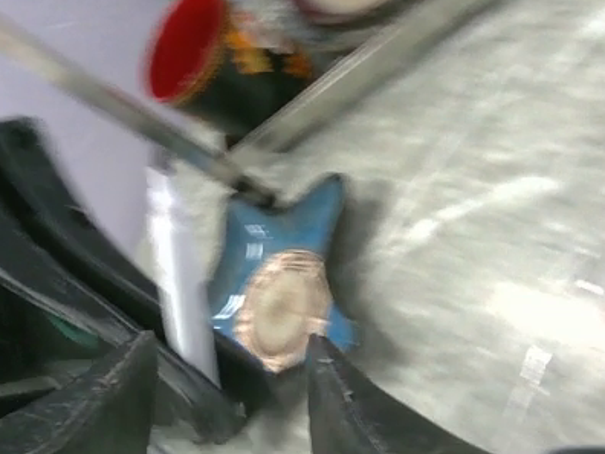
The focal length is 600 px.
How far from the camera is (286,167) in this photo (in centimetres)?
56.6

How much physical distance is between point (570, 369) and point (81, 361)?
26.4 cm

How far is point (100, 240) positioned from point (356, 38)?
369mm

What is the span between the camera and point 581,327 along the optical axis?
33.2cm

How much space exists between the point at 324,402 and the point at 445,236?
317mm

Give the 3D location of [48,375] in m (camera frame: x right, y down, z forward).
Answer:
(-0.077, 0.045, 0.173)

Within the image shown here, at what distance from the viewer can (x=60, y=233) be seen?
6.90 inches

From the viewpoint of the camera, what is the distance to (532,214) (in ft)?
1.24

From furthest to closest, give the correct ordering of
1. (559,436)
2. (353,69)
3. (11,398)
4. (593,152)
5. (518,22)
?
1. (353,69)
2. (518,22)
3. (593,152)
4. (559,436)
5. (11,398)

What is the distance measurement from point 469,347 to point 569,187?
4.36 inches

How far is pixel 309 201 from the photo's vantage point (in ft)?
1.55

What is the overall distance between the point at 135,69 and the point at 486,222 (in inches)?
18.89

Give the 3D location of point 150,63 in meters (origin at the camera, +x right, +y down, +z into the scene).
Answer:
(-0.135, -0.144, 0.533)

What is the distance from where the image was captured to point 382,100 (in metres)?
0.51

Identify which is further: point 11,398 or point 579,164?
point 579,164

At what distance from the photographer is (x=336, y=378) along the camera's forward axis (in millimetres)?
111

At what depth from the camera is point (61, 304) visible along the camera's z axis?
0.16 meters

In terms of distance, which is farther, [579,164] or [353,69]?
[353,69]

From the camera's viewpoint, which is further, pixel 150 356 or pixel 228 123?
pixel 228 123

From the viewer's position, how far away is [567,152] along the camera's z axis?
0.38 meters

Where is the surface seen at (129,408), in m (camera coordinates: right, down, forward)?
(-0.035, 0.036, 0.115)

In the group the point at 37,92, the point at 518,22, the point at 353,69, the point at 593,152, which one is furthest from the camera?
the point at 37,92
